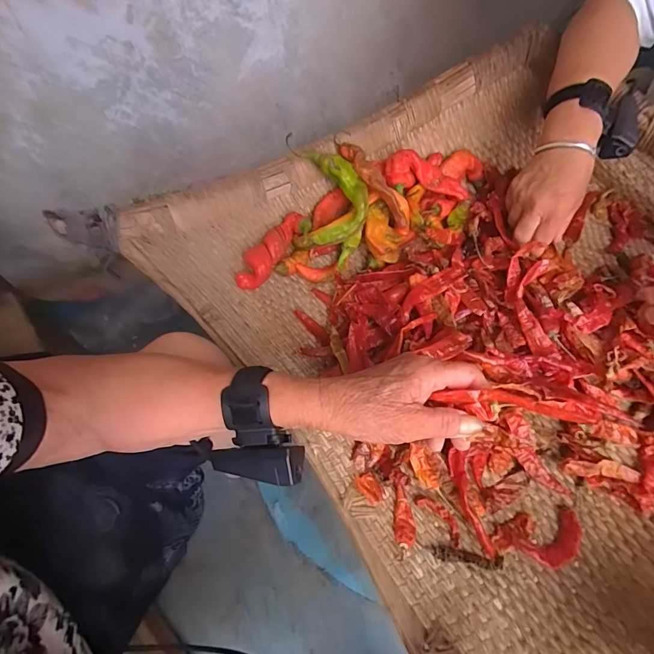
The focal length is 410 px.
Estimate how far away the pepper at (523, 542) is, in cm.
35.1
